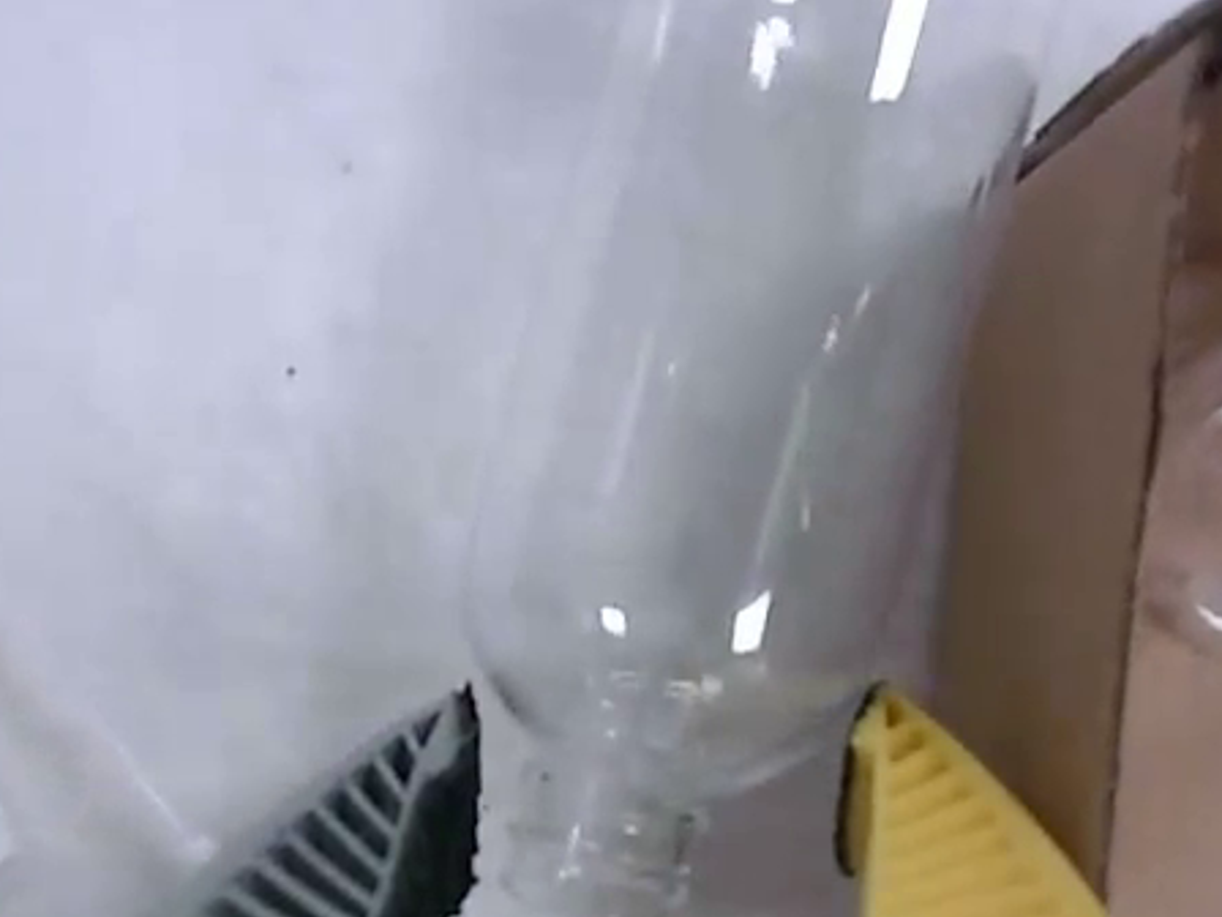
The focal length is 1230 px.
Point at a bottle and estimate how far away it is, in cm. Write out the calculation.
Position in the image: (724, 435)
Opposite edges: (531, 328), (942, 440)
Size in the image = sqrt((942 - 531)^2 + (440 - 328)^2) = 426 px
True size: about 5.2 cm
Depth = focal length * true size / size in the image = 1230 * 5.2 / 426 = 15.0 cm
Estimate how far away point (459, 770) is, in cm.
11.8
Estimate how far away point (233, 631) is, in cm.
14.3
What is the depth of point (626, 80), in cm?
15.2
